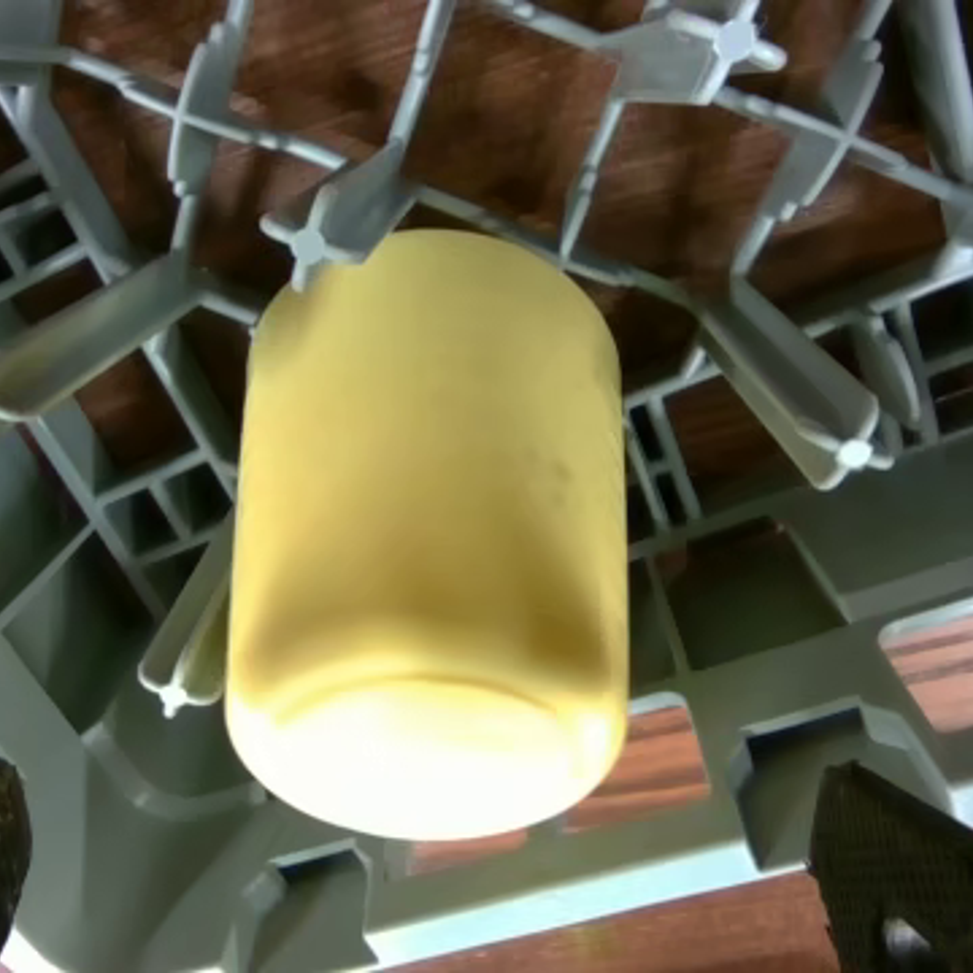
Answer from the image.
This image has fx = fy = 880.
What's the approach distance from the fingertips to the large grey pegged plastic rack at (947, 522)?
around 7.9 centimeters
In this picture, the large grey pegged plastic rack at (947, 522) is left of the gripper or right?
right
